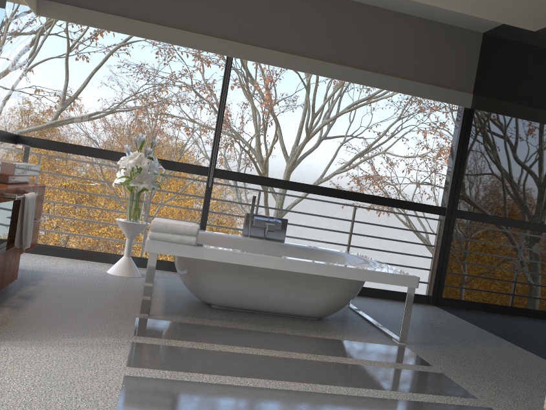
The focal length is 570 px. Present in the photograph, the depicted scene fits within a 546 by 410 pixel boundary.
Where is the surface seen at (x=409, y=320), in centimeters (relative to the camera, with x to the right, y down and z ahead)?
(99, 84, 414)

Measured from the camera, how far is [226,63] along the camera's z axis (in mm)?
5679

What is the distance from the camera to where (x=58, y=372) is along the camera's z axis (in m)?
2.55

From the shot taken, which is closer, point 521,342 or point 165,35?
point 521,342

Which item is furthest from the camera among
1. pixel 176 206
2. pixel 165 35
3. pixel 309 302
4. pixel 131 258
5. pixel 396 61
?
pixel 176 206

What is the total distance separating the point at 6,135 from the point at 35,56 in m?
13.1

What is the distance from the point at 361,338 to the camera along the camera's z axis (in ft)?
13.5

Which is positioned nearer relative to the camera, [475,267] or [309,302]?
[309,302]

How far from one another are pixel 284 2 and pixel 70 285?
340 cm

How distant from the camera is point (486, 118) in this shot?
19.0 feet

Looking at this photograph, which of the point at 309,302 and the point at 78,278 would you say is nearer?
the point at 309,302

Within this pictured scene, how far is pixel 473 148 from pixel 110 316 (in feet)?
13.5

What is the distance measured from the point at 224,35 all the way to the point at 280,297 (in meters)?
2.77

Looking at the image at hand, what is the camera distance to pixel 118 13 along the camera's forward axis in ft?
17.9

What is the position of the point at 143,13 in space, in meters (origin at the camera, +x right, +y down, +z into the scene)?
(-1.22, -1.81, 5.51)

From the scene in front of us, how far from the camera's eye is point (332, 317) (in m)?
4.74

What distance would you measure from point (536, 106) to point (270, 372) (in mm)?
3545

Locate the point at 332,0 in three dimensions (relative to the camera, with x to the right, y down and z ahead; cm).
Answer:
(61, -207, 583)

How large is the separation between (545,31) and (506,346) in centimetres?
278

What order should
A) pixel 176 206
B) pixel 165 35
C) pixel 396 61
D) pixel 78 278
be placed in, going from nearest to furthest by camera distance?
pixel 78 278 → pixel 165 35 → pixel 396 61 → pixel 176 206

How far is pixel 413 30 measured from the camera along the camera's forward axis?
236 inches

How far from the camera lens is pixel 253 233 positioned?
529 centimetres

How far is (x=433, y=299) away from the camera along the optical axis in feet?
20.4
